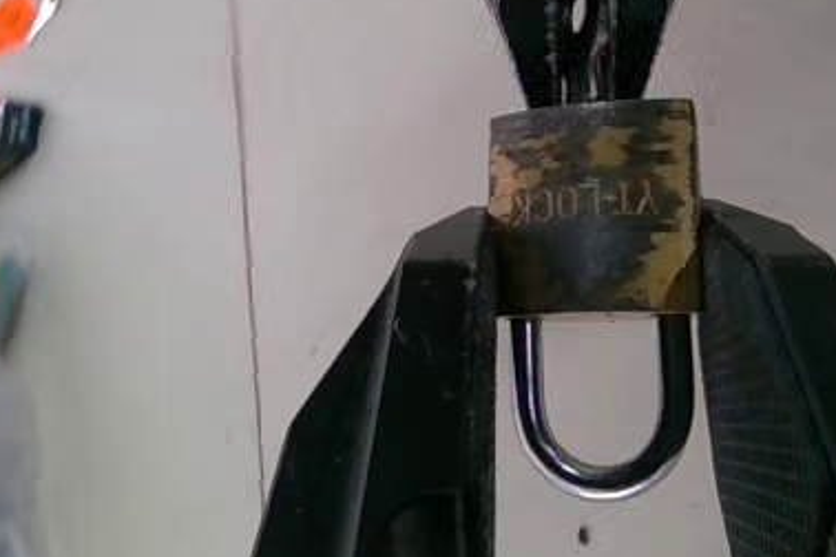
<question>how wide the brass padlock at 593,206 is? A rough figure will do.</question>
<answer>2 cm</answer>
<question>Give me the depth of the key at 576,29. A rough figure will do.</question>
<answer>11 cm</answer>
